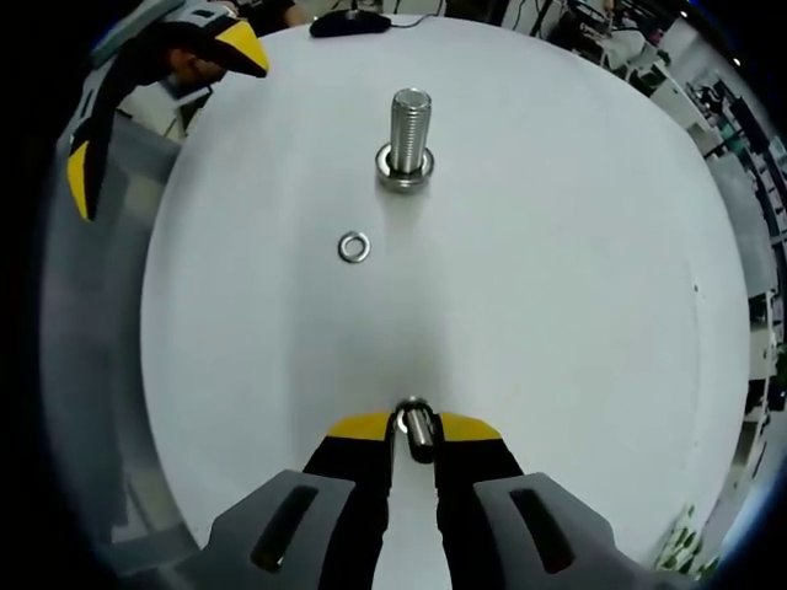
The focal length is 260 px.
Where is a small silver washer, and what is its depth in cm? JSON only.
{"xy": [353, 236], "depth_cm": 15.1}
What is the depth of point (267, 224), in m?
0.151
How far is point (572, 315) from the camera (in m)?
0.150
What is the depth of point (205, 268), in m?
0.144
